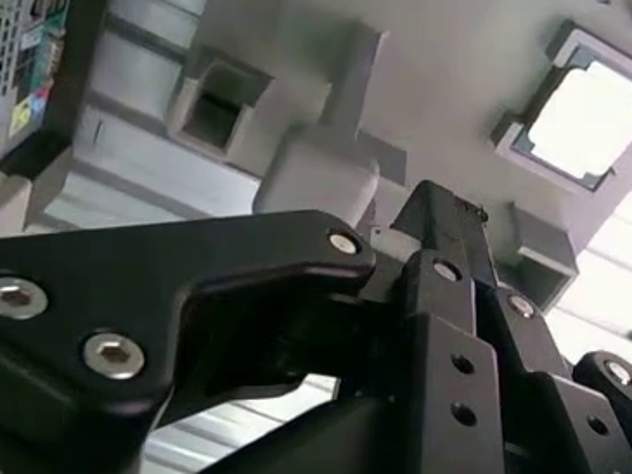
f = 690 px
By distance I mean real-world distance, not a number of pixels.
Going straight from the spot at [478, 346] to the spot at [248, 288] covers 35 millimetres.
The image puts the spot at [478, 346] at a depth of 100 millimetres.
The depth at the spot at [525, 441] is 97 millimetres.
